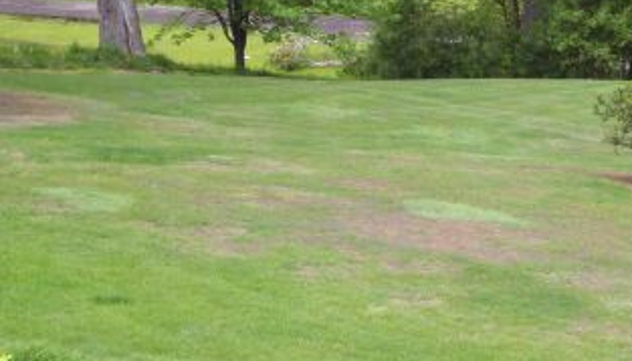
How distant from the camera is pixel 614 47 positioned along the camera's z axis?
1414 inches

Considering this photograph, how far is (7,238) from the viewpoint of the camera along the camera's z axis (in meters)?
10.3

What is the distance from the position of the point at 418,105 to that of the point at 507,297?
14.4 meters

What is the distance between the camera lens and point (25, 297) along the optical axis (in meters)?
8.68

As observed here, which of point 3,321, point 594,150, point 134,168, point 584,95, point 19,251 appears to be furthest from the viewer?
point 584,95

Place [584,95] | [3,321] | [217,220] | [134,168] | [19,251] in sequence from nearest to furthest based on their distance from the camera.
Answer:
[3,321] → [19,251] → [217,220] → [134,168] → [584,95]

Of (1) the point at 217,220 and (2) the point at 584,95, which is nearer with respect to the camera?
(1) the point at 217,220

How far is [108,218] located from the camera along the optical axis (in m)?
11.6

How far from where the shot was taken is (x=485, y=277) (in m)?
10.8

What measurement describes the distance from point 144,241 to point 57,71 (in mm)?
15933

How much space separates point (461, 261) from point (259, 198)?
9.32 feet

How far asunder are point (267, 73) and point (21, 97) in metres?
12.9

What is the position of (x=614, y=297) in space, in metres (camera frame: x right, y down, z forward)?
(2.54, 0.99, 10.46)

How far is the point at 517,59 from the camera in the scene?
3580cm

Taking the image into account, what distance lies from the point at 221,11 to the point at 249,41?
730 cm

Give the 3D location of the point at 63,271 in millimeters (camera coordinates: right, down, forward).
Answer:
(-1908, 681, 9514)

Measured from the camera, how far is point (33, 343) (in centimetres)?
753

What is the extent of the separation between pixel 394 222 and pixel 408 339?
400 centimetres

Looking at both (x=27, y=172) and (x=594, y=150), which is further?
(x=594, y=150)

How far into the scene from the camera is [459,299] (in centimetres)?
1003

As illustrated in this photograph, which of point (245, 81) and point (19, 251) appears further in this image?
point (245, 81)

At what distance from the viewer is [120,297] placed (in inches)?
355

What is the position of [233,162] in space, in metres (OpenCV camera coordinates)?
(-1.04, -0.24, 15.67)
